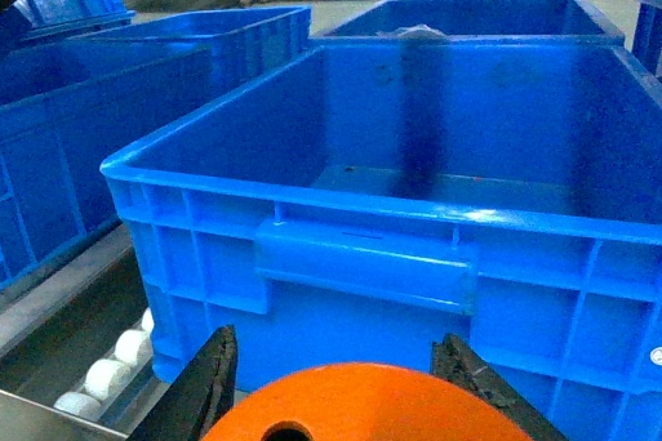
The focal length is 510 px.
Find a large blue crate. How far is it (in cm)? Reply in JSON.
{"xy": [515, 18], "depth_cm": 94.9}
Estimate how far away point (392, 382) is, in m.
0.069
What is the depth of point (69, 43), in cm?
86.3
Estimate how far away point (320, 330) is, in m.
0.298
